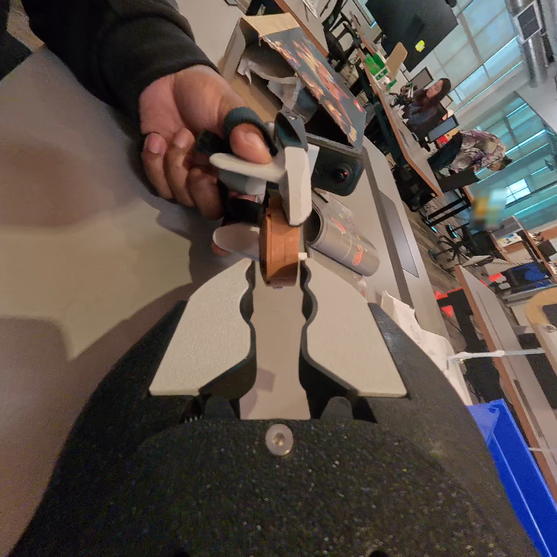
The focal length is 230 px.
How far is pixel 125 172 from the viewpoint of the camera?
0.210m

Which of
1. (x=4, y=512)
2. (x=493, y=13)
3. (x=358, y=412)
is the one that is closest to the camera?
(x=358, y=412)

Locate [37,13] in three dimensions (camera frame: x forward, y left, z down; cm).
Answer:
(19.7, 20.4, -22.4)

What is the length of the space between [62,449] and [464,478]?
179mm

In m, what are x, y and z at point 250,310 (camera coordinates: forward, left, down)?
(0.108, 0.013, 0.015)

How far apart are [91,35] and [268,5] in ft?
5.644

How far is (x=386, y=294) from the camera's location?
0.389 meters

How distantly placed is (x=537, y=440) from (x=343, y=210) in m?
1.529

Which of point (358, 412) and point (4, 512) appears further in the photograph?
point (4, 512)

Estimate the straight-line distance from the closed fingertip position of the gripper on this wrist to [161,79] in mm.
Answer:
177

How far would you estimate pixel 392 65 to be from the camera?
2.742m

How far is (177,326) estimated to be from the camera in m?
0.082

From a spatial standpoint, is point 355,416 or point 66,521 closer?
point 66,521

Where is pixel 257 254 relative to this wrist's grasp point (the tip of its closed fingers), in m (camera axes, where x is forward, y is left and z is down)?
(0.042, 0.016, -0.009)

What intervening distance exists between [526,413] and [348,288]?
1.702 m

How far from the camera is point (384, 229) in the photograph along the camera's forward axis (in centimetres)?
55.5

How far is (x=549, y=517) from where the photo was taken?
0.828 feet

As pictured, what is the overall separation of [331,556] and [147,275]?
193 millimetres

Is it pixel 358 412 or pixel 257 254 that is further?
pixel 257 254

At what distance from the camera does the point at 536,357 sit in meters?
1.819

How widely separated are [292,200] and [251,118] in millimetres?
61

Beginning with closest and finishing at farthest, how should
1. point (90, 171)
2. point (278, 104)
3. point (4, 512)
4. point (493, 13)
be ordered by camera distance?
1. point (4, 512)
2. point (90, 171)
3. point (278, 104)
4. point (493, 13)

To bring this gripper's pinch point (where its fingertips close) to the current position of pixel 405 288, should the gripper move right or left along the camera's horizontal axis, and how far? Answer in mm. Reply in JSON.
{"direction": "right", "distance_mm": 269}

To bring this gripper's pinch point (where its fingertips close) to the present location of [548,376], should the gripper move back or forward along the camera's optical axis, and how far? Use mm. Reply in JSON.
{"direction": "forward", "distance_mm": 1620}

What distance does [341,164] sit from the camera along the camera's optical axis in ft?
0.758

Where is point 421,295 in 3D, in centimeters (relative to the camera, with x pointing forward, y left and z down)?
(53.9, -33.1, 3.9)

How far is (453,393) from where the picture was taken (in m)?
0.063
